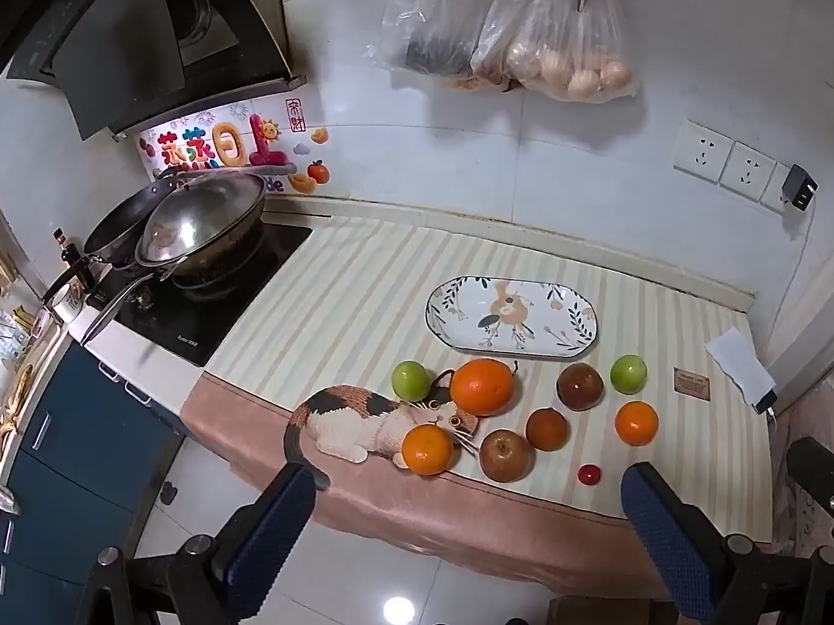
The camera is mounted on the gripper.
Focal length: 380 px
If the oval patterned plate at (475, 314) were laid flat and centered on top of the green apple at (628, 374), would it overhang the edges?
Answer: yes
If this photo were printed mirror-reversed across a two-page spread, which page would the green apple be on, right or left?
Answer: left
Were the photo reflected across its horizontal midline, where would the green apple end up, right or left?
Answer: right
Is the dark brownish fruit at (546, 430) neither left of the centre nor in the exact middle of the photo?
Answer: yes
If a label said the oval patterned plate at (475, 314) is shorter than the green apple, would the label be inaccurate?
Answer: yes
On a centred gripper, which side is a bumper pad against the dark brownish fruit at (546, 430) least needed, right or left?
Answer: left
